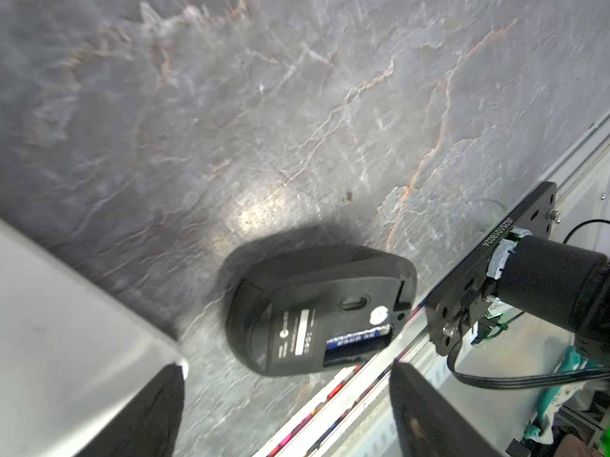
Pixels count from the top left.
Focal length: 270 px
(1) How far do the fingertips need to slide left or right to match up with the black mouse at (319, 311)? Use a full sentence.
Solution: For the fingers to line up with the black mouse at (319, 311), the hand should shift 0.016 m right.
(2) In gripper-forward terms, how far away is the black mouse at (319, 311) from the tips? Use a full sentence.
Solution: The axial distance from the jaws to the black mouse at (319, 311) is 0.025 m.
